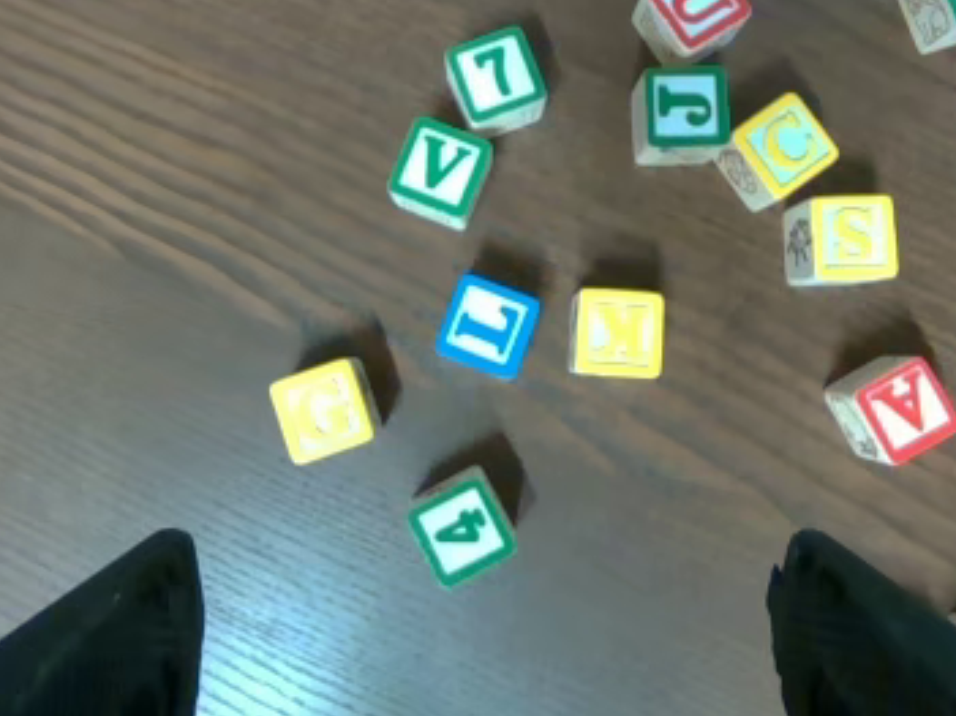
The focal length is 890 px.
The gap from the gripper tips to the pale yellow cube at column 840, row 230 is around twenty-six centimetres.
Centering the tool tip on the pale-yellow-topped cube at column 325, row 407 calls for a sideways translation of five centimetres to the left.
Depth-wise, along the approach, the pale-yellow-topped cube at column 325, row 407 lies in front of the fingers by nineteen centimetres.
